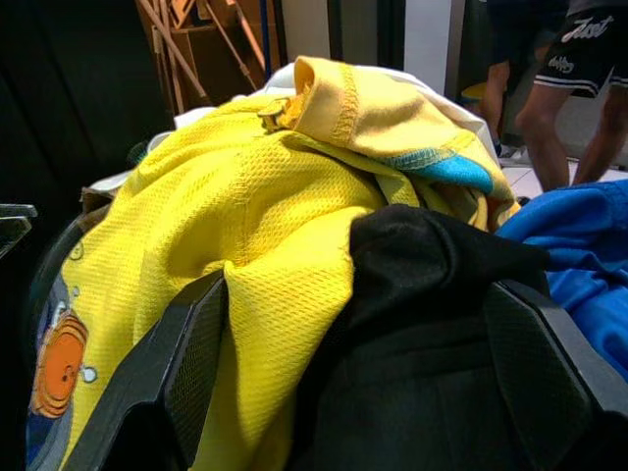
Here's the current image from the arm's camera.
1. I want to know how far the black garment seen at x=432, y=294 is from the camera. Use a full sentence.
Measured from the camera, the black garment seen at x=432, y=294 is 9.5 cm away.
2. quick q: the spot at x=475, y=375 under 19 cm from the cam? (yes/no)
Yes.
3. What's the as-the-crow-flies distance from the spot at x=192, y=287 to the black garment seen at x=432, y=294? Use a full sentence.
The actual distance between the spot at x=192, y=287 and the black garment seen at x=432, y=294 is close to 5.8 cm.
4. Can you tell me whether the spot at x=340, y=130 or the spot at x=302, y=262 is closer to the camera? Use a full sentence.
Between the spot at x=302, y=262 and the spot at x=340, y=130, the nearer to the camera turns out to be the spot at x=302, y=262.
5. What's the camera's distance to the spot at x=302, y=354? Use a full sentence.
The camera sees the spot at x=302, y=354 at a depth of 9.0 cm.
